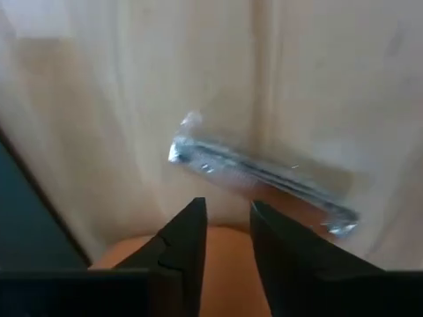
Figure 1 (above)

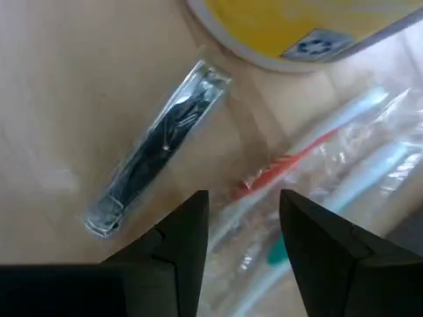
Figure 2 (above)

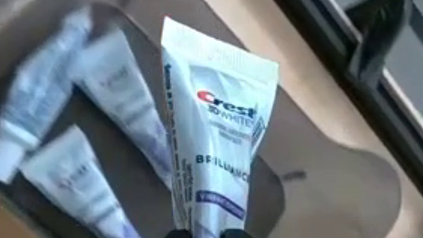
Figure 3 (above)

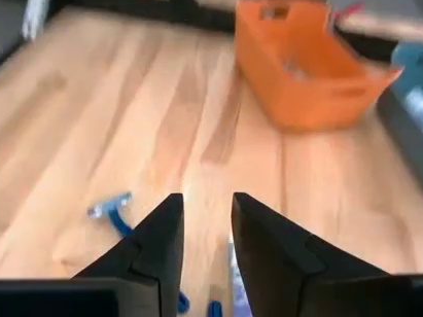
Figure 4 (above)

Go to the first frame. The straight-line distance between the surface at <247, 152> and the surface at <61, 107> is 94mm.
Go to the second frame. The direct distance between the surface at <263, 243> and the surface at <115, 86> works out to 91mm.
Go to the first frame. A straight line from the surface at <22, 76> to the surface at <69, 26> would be 42mm long.
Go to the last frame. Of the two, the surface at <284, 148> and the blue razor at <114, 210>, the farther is the surface at <284, 148>.
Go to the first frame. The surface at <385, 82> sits 95mm from the camera.
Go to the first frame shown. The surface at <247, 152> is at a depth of 124mm.
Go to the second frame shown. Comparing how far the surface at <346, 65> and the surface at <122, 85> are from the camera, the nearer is the surface at <122, 85>.
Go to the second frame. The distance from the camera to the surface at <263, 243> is 127mm.
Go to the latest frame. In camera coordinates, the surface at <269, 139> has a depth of 393mm.
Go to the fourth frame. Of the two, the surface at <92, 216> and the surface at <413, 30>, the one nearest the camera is the surface at <92, 216>.
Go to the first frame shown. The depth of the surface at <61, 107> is 139mm.
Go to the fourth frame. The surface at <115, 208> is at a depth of 293mm.
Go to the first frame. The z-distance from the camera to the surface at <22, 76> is 135mm.
